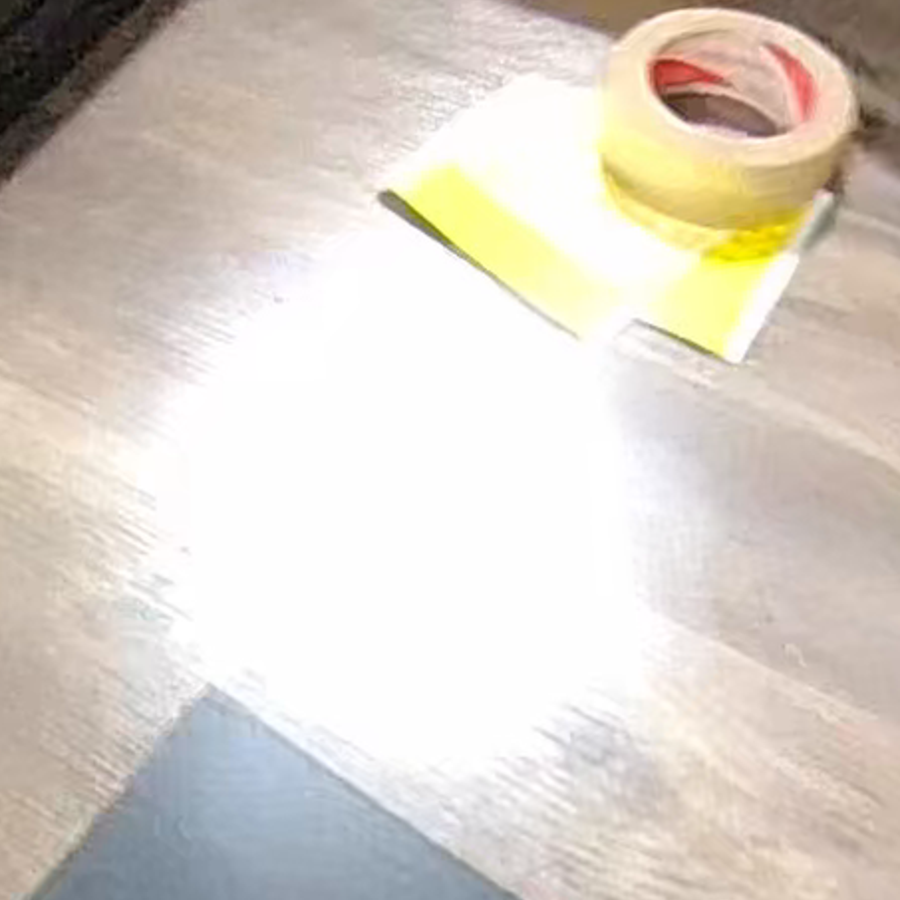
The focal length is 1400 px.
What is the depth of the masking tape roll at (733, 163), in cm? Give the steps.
Opposite edges: (595, 117), (859, 117)
Real span ≈ 12.2 cm
Span in the image = 859 - 595 = 264 px
Distance = focal length · real span / span in the image = 1400 · 12.2 / 264 = 64.7 cm
